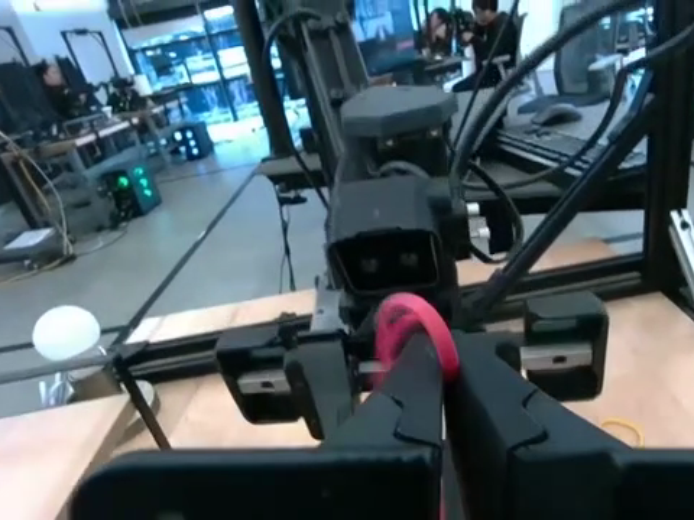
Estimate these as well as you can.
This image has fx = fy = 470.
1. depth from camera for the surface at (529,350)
201 millimeters
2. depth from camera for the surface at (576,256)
643 millimeters
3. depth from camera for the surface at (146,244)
3911 millimeters
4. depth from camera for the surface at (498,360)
84 millimeters
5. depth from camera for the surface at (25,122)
4207 millimeters
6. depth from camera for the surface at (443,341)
93 millimeters
